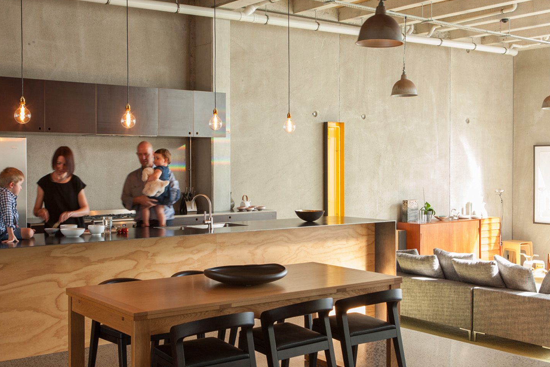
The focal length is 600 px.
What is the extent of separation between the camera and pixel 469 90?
39.8ft

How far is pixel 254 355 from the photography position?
332cm

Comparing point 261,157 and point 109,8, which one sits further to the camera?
point 261,157

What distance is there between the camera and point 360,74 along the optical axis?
1030 cm

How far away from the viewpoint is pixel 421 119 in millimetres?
11313

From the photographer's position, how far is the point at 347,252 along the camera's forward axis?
6753 mm

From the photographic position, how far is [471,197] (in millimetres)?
12281

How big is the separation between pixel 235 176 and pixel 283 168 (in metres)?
0.94

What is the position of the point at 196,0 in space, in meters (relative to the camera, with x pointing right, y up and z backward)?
(-1.11, 2.60, -8.47)

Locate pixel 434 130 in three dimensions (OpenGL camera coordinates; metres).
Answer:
(3.01, 1.00, -11.54)

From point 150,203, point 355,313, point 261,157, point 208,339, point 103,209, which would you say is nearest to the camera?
point 208,339

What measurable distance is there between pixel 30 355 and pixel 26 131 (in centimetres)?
275

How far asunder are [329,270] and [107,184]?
4.14m

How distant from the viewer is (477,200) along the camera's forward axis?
12377mm

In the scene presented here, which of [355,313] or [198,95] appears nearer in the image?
[355,313]

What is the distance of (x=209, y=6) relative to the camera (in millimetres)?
8273

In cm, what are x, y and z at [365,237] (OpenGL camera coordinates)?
(102, -61, -693)

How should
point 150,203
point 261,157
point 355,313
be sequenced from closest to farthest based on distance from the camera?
point 355,313 < point 150,203 < point 261,157

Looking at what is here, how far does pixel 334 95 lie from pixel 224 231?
4943mm

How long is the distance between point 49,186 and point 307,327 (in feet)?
9.38

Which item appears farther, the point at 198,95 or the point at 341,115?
the point at 341,115

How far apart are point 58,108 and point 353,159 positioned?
17.0ft

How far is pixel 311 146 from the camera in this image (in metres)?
9.69
